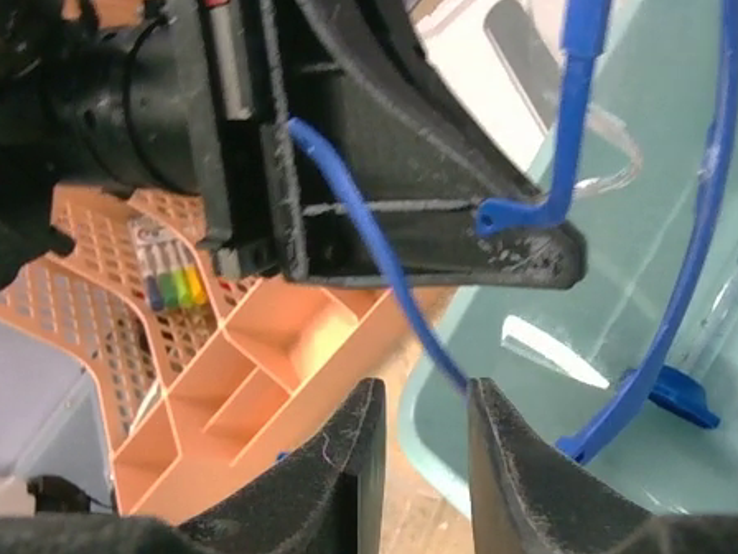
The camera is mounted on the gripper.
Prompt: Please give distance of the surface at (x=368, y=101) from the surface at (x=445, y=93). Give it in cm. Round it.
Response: Best guess: 3 centimeters.

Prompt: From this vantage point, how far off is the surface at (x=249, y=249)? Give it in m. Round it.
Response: Roughly 0.21 meters.

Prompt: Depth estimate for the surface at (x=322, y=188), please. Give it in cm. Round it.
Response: The depth is 21 centimeters.

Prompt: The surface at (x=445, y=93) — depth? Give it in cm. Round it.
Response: Approximately 22 centimeters.

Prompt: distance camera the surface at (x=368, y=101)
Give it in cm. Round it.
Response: Estimated at 20 centimeters.

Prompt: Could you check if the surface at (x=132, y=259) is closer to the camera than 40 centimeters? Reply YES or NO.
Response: NO

